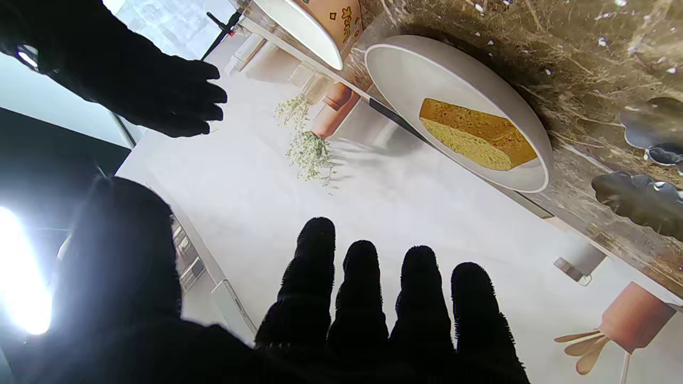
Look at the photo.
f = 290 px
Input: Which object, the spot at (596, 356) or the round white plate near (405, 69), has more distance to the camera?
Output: spot at (596, 356)
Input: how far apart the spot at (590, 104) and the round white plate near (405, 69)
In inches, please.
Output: 7.7
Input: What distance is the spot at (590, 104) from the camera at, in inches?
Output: 8.1
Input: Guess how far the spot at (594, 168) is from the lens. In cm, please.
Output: 27.2
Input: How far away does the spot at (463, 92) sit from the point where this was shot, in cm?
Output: 32.2
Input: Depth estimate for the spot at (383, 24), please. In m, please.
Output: 0.323
